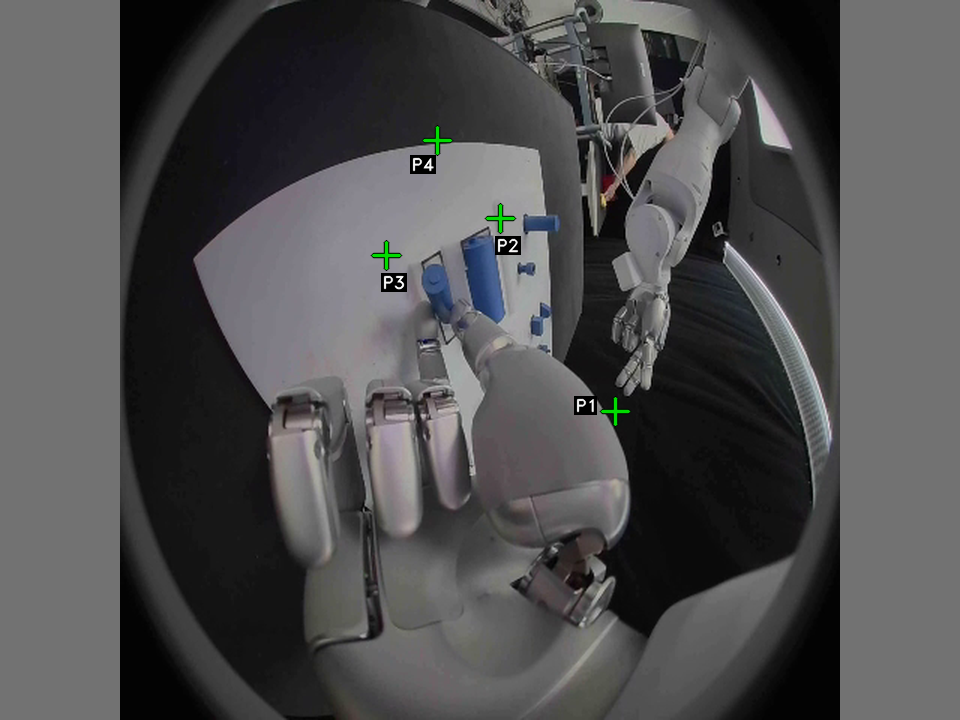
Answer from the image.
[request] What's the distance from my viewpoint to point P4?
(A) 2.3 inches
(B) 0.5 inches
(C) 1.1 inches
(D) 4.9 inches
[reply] D
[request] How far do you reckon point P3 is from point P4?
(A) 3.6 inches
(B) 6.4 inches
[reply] A
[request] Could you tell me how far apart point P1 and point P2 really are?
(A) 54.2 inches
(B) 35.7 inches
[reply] B
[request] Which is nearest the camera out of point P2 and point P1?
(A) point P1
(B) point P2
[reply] B
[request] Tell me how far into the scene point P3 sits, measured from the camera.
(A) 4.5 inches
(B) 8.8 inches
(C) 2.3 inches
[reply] A
